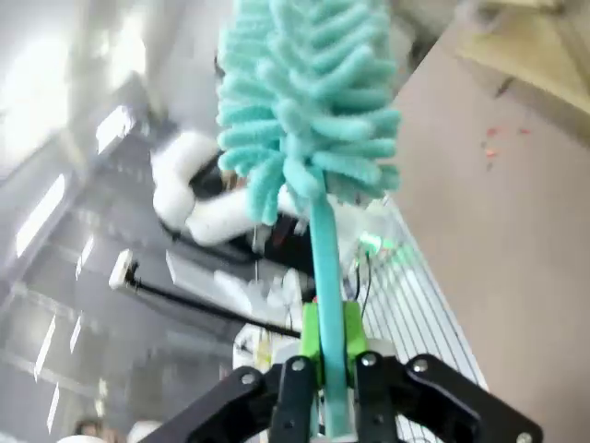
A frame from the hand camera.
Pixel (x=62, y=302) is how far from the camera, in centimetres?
234.7
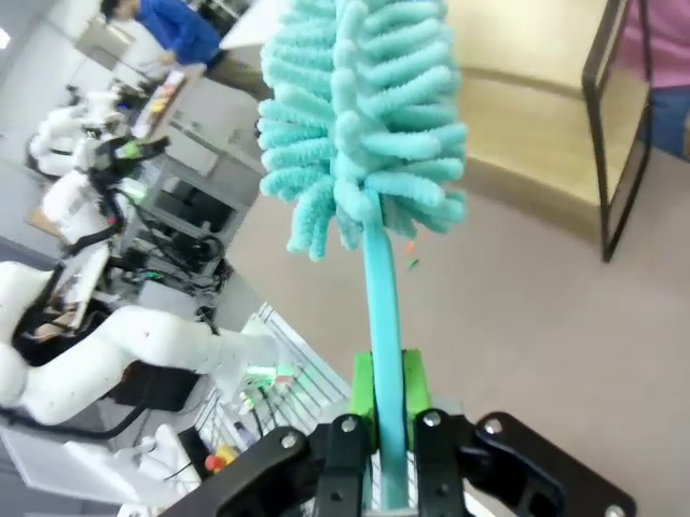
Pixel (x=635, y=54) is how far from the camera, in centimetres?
31.0
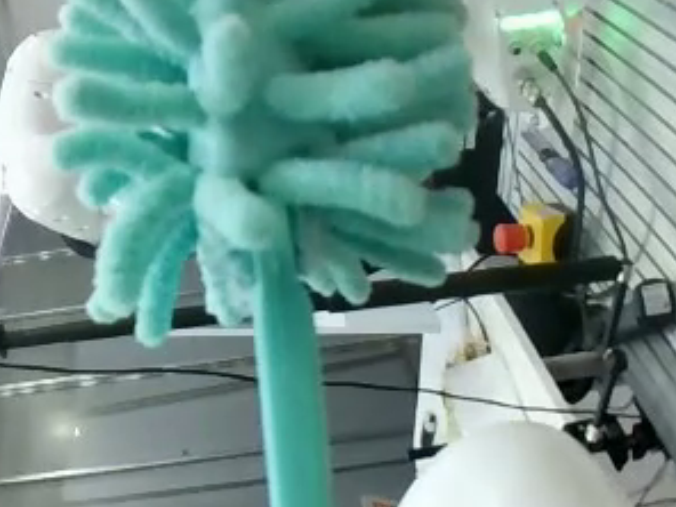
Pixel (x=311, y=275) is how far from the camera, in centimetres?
12.8
